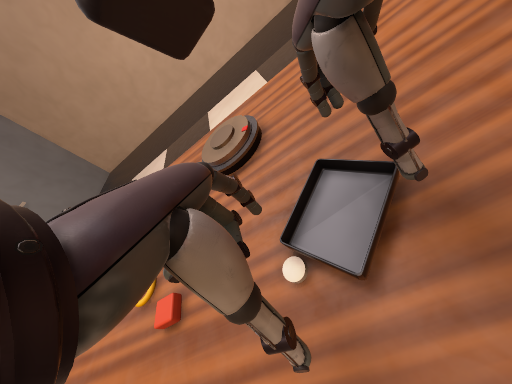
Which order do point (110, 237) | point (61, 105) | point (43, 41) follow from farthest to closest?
point (61, 105) → point (43, 41) → point (110, 237)

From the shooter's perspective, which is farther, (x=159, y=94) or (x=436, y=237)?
(x=159, y=94)

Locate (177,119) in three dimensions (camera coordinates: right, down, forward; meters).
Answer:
(-1.712, -1.581, 4.214)

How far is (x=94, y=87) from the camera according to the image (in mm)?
4094

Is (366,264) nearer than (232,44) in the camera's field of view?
Yes

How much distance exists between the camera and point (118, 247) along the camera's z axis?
5.6cm

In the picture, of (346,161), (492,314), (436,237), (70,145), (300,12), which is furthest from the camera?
(70,145)

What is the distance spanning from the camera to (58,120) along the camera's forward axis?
171.36 inches

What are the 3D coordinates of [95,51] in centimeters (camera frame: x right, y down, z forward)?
(-309.2, -270.6, 372.2)

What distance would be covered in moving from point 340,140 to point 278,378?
37.5 centimetres

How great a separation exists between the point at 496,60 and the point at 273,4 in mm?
5010

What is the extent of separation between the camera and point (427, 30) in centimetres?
38.4

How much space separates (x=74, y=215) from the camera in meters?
0.060

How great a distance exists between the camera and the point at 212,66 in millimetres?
4309

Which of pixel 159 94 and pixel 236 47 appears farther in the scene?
pixel 159 94

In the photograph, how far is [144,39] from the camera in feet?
0.150

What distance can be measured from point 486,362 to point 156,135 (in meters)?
5.302

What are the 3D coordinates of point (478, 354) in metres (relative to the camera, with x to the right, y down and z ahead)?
(0.190, 0.139, 0.165)

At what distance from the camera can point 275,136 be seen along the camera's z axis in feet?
1.622

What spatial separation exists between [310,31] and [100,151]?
6.445 metres

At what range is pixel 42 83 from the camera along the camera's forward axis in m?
3.866

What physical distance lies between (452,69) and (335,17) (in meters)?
0.363

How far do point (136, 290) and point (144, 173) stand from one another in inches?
156.89
